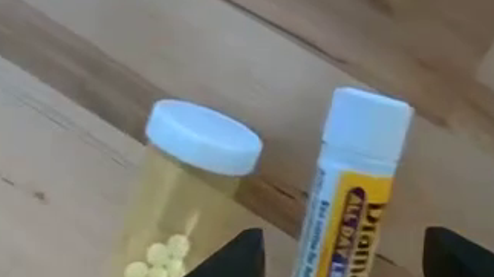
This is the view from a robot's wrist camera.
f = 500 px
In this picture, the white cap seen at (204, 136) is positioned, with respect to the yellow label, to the left.
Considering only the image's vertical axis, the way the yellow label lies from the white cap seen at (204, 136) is down.
